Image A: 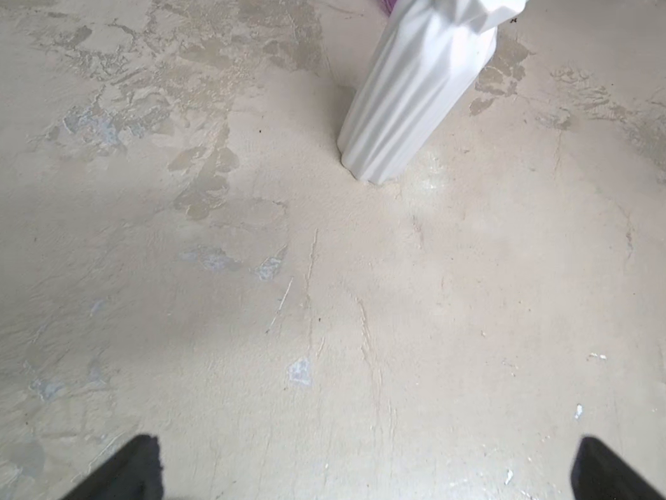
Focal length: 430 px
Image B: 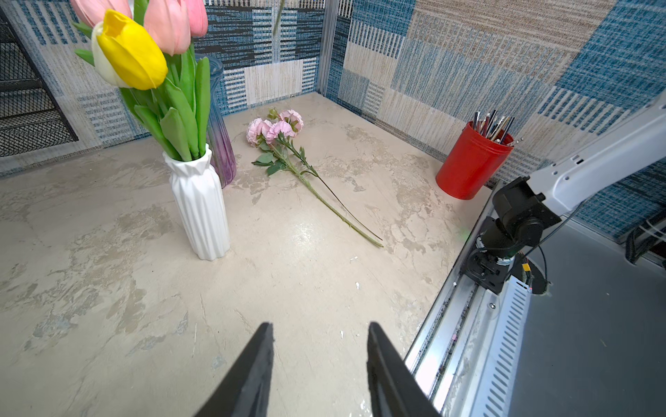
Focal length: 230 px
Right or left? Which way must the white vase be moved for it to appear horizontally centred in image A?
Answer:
left
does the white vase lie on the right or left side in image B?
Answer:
left
